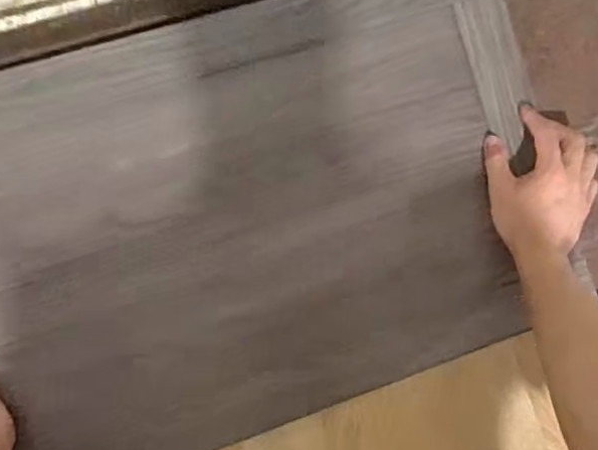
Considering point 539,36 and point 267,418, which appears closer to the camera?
point 267,418

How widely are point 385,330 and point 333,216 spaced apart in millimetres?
123

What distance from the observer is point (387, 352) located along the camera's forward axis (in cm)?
55.4

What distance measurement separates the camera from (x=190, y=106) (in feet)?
1.93

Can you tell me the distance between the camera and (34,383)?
551mm

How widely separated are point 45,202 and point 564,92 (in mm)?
530

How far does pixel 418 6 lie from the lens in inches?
23.20

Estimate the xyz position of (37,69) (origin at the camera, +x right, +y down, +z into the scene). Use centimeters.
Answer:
(-23.1, -13.5, 58.7)

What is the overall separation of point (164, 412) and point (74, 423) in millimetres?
78

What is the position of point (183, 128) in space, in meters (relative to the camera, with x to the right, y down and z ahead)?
(-0.106, -0.088, 0.590)

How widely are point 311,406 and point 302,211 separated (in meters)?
0.19

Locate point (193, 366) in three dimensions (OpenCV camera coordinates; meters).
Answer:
(-0.099, 0.137, 0.557)

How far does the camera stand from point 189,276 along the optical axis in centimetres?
57.6

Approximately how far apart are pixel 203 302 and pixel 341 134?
21.0 cm

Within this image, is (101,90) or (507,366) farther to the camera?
(101,90)

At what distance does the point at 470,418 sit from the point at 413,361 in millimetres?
80

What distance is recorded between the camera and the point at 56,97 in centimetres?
59.2

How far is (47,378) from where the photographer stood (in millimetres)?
553

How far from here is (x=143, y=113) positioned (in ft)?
1.95

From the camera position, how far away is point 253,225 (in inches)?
22.47

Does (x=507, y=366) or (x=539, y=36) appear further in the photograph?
(x=539, y=36)
